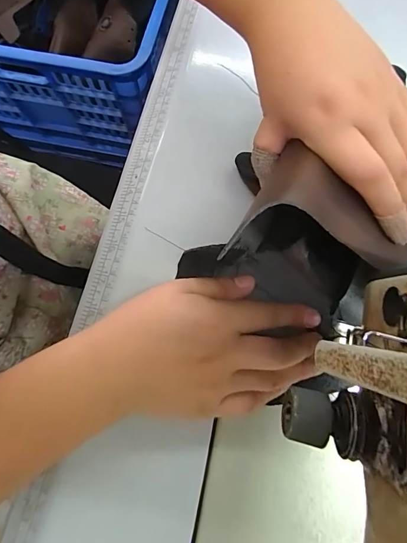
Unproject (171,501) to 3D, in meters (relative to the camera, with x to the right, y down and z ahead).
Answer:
(-0.018, 0.139, 0.294)

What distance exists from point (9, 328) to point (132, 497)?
0.758 feet

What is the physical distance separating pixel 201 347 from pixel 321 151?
0.473 feet

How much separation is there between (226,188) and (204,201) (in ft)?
0.07

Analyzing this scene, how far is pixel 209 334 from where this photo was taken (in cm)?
25.9

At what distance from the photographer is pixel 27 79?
0.54 meters

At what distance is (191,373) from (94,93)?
0.48 metres

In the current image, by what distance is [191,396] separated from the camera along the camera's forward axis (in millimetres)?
265

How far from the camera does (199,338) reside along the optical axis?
0.847 feet

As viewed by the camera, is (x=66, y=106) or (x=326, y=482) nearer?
(x=326, y=482)

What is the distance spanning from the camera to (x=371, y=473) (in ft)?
0.56

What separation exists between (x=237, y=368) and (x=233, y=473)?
0.07 m

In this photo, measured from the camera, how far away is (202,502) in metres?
0.29

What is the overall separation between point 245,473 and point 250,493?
11 millimetres

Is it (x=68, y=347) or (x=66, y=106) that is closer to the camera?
(x=68, y=347)

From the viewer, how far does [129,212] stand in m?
0.32

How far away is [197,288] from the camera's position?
0.28 meters

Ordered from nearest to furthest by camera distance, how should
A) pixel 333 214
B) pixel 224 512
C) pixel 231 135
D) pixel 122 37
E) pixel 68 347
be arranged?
pixel 333 214, pixel 68 347, pixel 224 512, pixel 231 135, pixel 122 37

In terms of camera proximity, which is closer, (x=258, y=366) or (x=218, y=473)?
(x=258, y=366)

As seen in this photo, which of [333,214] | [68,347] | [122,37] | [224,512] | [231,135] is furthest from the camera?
[122,37]

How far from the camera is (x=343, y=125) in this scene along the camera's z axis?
174 millimetres

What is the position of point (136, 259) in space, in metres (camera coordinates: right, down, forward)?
(-0.052, -0.017, 0.310)

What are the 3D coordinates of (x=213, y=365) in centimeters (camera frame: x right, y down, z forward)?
(0.8, 5.2, 26.1)
